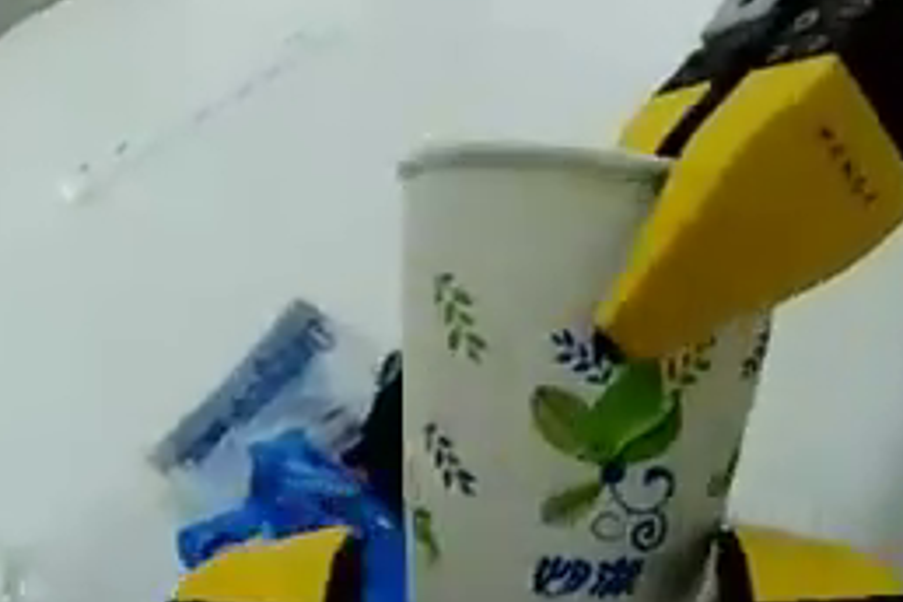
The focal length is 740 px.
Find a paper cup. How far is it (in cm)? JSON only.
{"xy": [565, 463], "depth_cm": 10.6}
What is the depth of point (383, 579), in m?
0.214
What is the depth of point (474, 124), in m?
0.490
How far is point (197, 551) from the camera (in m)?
0.225
